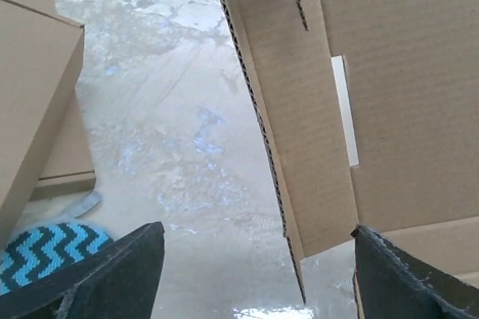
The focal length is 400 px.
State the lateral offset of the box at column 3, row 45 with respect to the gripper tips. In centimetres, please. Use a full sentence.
The horizontal offset in the image from the tool tip to the box at column 3, row 45 is 19 centimetres left.
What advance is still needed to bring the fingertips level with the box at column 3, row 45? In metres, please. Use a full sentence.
In the gripper's forward direction, the gap from the tips to the box at column 3, row 45 measures 0.18 metres.
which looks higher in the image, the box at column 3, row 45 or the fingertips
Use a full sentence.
In the image, the box at column 3, row 45 appears higher than the fingertips.
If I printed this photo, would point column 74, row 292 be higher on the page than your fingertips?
No.
